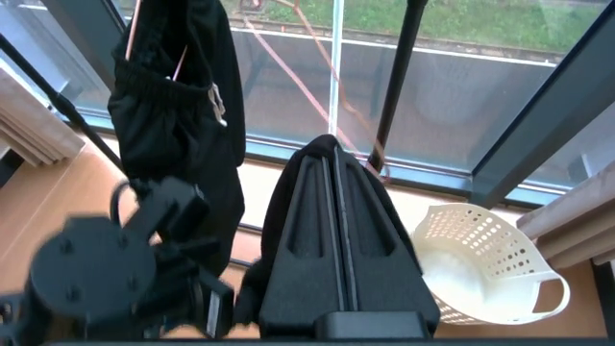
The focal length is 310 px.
Between pixel (455, 328) and pixel (250, 256), the nearer to the camera turns out to be pixel (455, 328).
Relative to the camera, pixel (581, 330) sits at a depth of 1.011 metres.
The depth of pixel (553, 330) is 1.024 metres.
